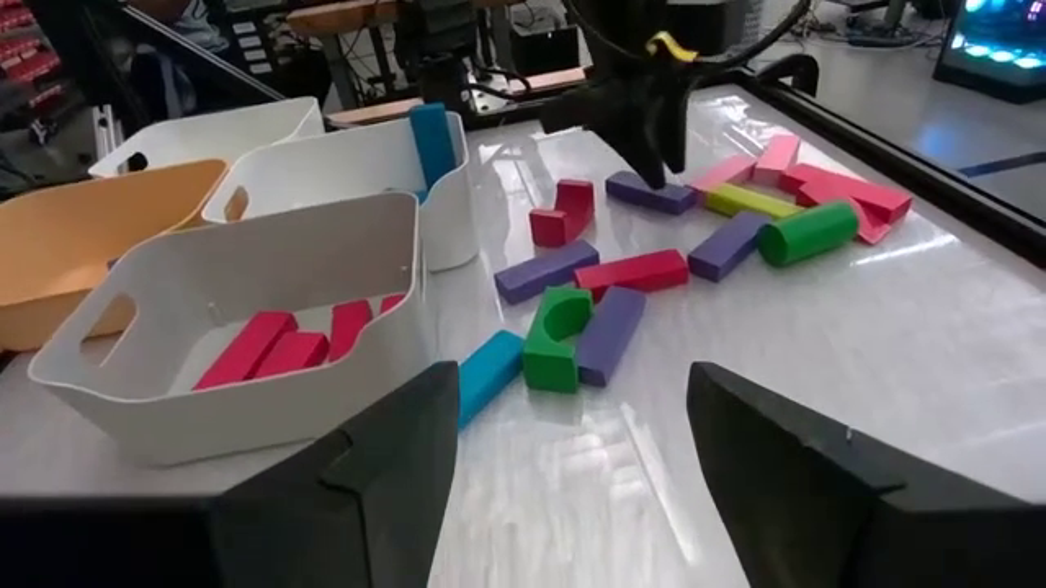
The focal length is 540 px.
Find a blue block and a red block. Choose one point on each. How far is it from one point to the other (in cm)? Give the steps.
Blue block: pixel (492, 366), depth ≈ 31.3 cm
Red block: pixel (234, 368), depth ≈ 33.4 cm
Gap across the image ≈ 16.4 cm
Depth gap = 33.4 − 31.3 = 2.1 cm
Distance = √(gap across the image² + depth gap²) = √(16.4² + 2.1²) = 16.5 cm
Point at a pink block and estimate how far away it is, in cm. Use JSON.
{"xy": [731, 172], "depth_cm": 45.9}
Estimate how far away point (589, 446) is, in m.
0.279
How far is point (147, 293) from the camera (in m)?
0.343
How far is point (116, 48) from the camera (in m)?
0.564
